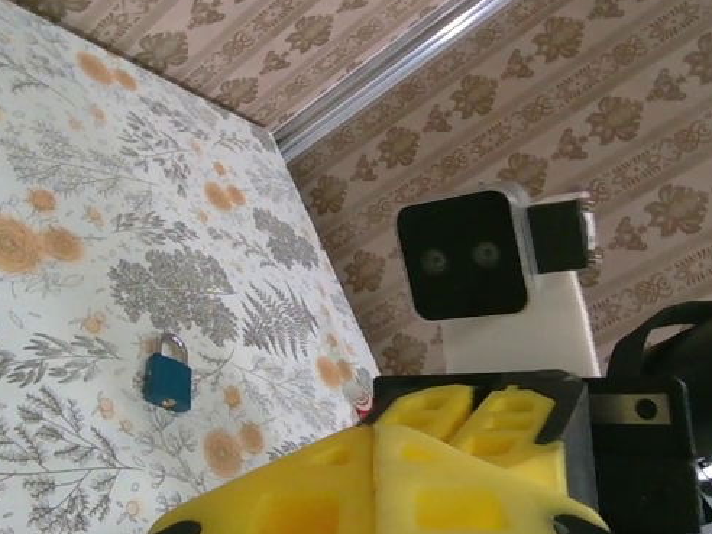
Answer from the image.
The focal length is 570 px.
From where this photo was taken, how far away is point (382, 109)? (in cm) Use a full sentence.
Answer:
Point (382, 109) is at a depth of 87.5 cm.
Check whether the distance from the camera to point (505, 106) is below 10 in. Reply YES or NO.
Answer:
NO
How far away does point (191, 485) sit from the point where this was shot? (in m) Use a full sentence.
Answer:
The distance between the lens and point (191, 485) is 0.413 m.
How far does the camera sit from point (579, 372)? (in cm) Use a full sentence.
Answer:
From the lens, point (579, 372) is about 18.1 cm away.
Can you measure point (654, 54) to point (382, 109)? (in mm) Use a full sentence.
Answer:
As the crow flies, point (654, 54) to point (382, 109) is 384 mm.
